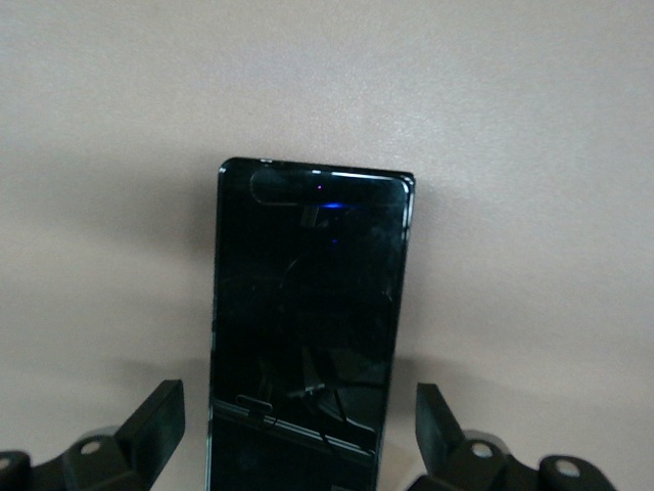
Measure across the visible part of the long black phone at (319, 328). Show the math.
Actual size: about 6.7 cm
Endpoints: (212, 323), (396, 333)
Apparent size = sqrt((396 - 212)^2 + (333 - 323)^2) = 184 px
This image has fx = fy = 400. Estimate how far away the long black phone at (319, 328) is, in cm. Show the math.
Distance from the camera = focal length * actual size / apparent size = 400 * 6.7 / 184 = 14.6 cm
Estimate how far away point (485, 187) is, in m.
0.151
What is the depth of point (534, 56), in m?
0.142
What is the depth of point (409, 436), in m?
0.171
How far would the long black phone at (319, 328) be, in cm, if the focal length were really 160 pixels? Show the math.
Distance from the camera = focal length * actual size / apparent size = 160 * 6.7 / 184 = 5.8 cm
